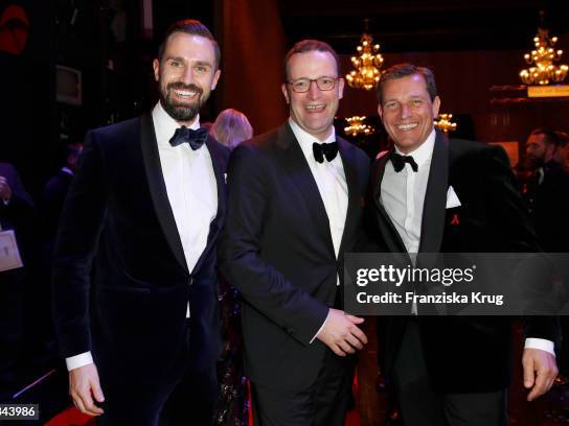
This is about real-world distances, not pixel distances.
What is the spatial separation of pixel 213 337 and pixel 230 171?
1.89 ft

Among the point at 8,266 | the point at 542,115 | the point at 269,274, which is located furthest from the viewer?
the point at 542,115

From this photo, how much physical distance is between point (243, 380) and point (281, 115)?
11667 mm

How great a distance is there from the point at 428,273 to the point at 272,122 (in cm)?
968

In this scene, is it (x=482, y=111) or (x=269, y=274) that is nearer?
(x=269, y=274)

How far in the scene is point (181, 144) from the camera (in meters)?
1.92

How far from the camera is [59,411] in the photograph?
3857 mm

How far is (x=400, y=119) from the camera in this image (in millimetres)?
1945

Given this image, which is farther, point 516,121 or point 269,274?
point 516,121

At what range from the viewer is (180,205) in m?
1.86

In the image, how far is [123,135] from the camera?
1.82 m

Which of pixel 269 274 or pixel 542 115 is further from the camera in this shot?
pixel 542 115

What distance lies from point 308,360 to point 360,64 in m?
11.2

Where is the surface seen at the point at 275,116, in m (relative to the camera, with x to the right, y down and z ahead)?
(-0.19, -2.08, 11.94)

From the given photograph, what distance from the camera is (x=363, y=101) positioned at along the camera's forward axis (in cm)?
1602

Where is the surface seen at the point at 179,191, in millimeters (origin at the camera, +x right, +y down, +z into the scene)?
(-351, -72, 1859)

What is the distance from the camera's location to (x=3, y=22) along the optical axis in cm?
422

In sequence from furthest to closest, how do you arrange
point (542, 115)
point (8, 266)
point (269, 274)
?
point (542, 115)
point (8, 266)
point (269, 274)

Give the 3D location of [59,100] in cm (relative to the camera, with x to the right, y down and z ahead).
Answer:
(-211, -105, 521)

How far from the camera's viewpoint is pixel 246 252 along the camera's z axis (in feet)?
5.83

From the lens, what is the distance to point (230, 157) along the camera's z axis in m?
1.93

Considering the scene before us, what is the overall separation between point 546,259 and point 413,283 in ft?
1.41

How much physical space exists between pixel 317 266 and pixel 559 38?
1420 cm
